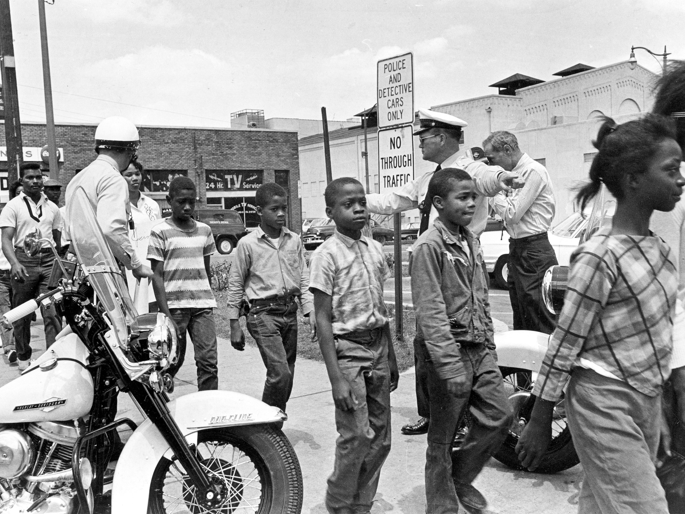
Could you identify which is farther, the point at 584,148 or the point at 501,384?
the point at 584,148

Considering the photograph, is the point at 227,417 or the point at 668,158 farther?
the point at 227,417

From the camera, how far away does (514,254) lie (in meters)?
5.02

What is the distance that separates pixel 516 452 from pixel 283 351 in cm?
225

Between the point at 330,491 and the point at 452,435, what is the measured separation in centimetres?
63

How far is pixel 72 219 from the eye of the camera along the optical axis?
9.98ft

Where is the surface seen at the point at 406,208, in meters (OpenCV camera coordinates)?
(0.42, -0.31, 4.54)

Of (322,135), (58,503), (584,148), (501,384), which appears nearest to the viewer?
(58,503)

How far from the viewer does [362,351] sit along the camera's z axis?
10.9 feet

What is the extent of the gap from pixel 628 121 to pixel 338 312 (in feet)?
5.10

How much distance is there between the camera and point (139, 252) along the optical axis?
5729mm

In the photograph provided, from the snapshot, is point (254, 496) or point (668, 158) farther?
point (254, 496)

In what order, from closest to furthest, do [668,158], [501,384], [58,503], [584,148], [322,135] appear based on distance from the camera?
[668,158], [58,503], [501,384], [584,148], [322,135]

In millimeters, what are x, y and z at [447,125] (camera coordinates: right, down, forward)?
(663, -834, 4417)

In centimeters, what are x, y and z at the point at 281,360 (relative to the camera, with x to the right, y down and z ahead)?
(-39, 66, 445)

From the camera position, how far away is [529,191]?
16.2ft

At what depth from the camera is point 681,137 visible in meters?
2.64

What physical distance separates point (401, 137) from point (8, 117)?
7.79 meters

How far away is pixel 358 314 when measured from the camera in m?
3.35

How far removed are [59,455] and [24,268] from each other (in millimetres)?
4234

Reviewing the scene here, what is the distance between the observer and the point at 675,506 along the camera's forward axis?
234 centimetres

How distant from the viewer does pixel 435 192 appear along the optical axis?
3462 millimetres

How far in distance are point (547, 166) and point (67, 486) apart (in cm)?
2820
